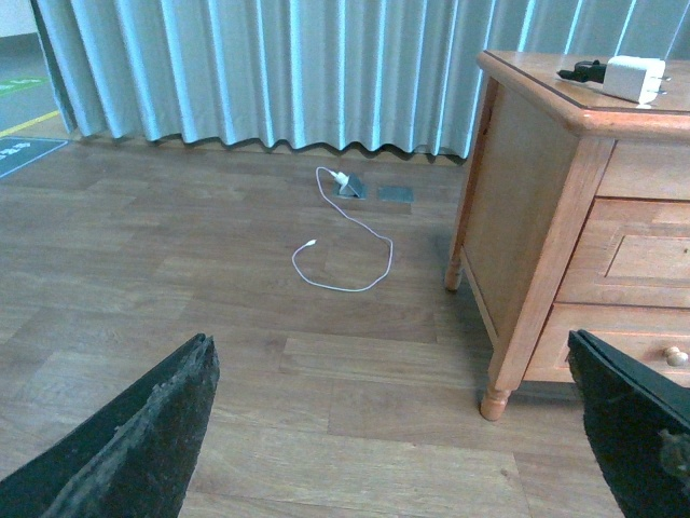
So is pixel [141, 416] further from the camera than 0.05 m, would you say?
Yes.
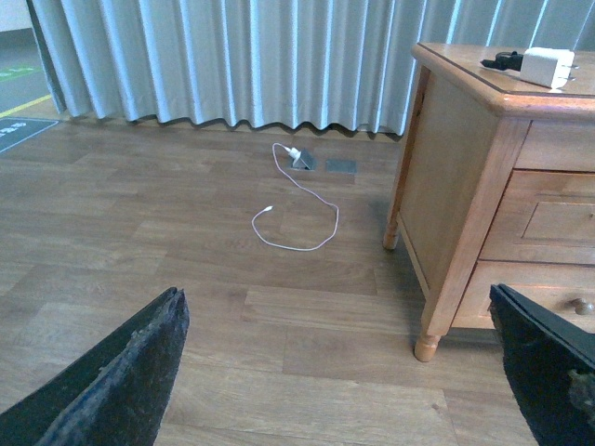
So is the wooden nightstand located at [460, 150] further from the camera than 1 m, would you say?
No.
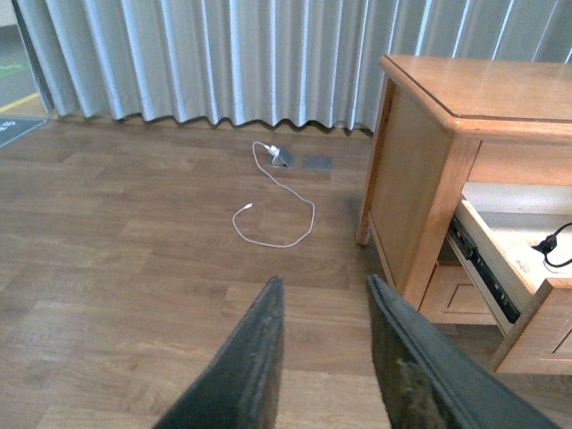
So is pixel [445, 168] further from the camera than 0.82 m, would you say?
No.
